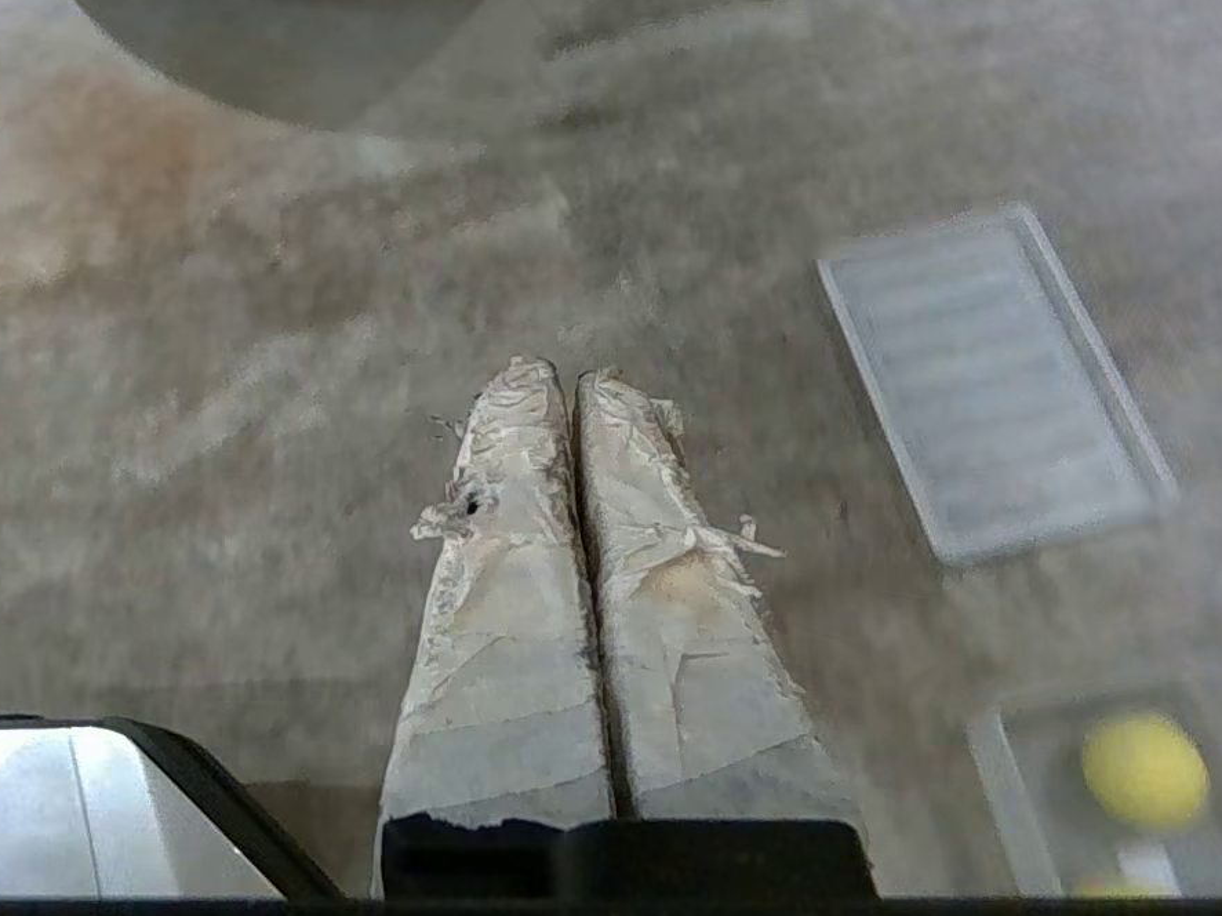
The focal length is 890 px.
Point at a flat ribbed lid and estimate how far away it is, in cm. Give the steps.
Pixel: (990, 378)
Edges: (931, 225), (1062, 536)
Size in pixels = √((1062 - 931)² + (536 - 225)²) = 337 px
Actual size ≈ 27.1 cm
Depth = focal length · actual size / size in pixels = 890 · 27.1 / 337 = 71.6 cm
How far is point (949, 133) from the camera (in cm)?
77.1
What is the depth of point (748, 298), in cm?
73.5
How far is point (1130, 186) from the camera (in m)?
0.736
